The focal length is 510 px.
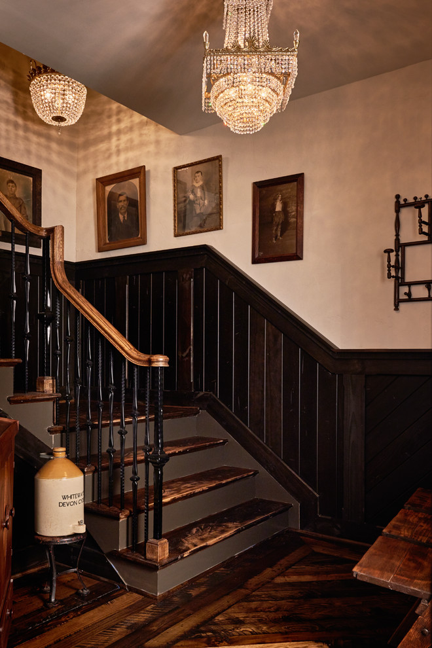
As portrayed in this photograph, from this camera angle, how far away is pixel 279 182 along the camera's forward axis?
3.78 meters

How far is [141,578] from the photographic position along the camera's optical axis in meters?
2.53

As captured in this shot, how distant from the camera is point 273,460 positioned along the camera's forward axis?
11.8 feet

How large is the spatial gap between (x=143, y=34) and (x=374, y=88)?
1547 millimetres

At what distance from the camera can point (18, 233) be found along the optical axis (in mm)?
4500

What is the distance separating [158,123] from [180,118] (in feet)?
0.66

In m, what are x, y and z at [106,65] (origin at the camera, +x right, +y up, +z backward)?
(-0.71, 1.66, -3.25)

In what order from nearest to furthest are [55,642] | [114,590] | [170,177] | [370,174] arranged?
[55,642], [114,590], [370,174], [170,177]

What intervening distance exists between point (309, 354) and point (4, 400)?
6.40 feet

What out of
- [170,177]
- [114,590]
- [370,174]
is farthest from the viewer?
[170,177]

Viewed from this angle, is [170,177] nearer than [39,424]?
No

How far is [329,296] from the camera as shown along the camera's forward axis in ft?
11.6

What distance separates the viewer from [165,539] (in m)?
2.58

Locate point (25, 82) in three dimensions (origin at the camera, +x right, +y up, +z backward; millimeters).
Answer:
(-1767, 2234, -4684)

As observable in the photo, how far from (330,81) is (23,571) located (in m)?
3.61

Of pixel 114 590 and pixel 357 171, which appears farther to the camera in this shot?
pixel 357 171

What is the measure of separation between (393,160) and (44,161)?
3.20 metres

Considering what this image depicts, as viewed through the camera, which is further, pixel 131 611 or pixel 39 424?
pixel 39 424

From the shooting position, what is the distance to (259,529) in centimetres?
319

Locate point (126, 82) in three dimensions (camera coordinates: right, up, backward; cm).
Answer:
(-61, 165, -346)

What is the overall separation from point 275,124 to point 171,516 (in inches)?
112

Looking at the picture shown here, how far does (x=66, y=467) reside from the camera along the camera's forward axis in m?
2.48

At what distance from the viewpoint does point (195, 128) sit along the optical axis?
13.9 ft
